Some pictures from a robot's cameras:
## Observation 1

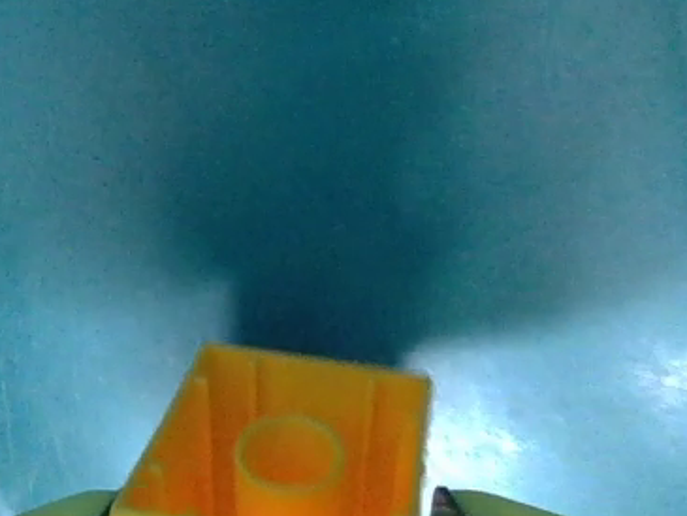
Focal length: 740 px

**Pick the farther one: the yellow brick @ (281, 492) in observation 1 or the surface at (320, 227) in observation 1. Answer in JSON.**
{"value": "surface at (320, 227) in observation 1"}

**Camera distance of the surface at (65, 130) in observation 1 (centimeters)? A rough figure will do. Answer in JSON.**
{"value_cm": 10}

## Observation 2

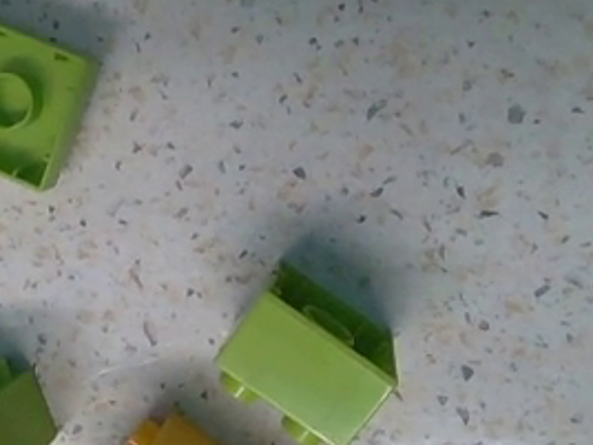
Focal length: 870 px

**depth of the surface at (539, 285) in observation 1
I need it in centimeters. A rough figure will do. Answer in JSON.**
{"value_cm": 11}

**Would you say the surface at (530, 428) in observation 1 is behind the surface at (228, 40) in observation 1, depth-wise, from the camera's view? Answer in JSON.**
{"value": true}

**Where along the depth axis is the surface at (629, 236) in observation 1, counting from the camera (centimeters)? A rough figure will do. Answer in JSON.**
{"value_cm": 11}

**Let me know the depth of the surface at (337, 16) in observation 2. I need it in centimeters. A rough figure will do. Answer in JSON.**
{"value_cm": 19}

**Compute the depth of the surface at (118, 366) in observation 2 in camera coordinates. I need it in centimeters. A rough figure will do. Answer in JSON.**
{"value_cm": 21}

